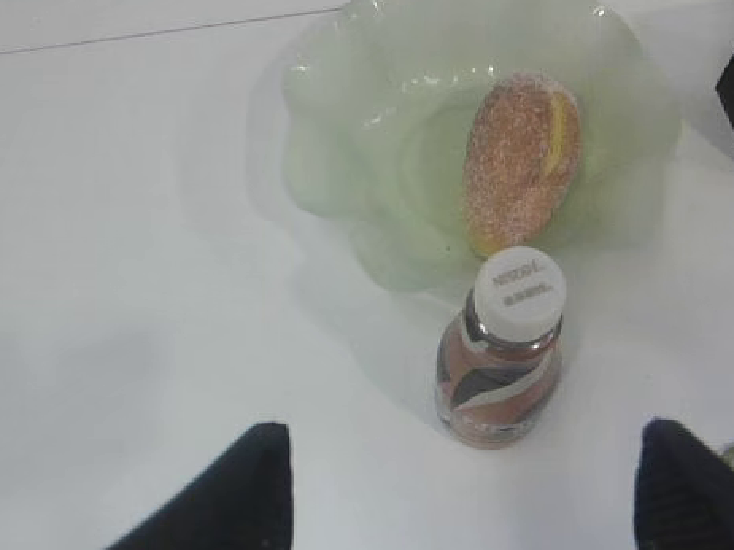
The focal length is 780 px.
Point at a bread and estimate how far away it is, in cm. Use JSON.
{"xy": [521, 161], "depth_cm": 40.8}
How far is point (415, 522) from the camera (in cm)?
39.3
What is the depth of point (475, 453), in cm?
40.7
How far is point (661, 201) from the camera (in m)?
0.410
